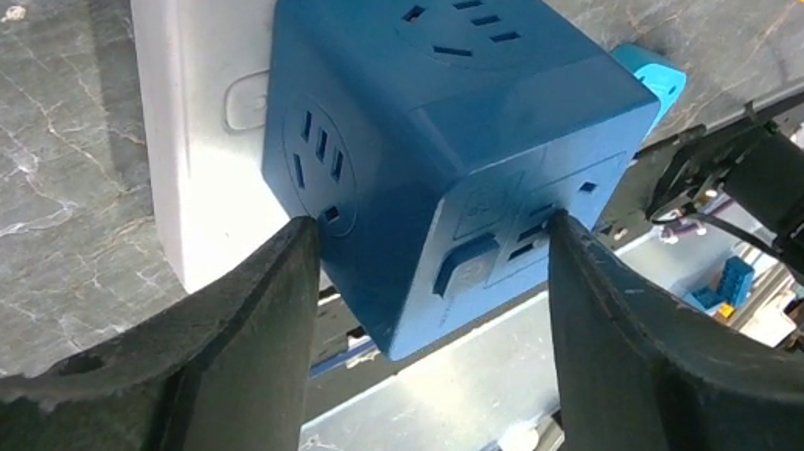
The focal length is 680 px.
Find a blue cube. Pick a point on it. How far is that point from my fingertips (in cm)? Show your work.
Where the fingertips would meet: pixel (429, 225), depth ~ 14.9 cm
Blue cube: pixel (462, 118), depth ~ 11.8 cm
Forward = object depth - fingertip depth = 11.8 - 14.9 = -3.1 cm
Right of the fingertips ~ 0.6 cm
Down from the fingertips ~ -2.2 cm
Distance = sqrt(forward**2 + right**2 + down**2) = sqrt((-3.1)**2 + 0.6**2 + (-2.2)**2) = 3.8 cm
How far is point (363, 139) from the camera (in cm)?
12.2
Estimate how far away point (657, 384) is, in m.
0.074
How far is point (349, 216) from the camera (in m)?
0.135
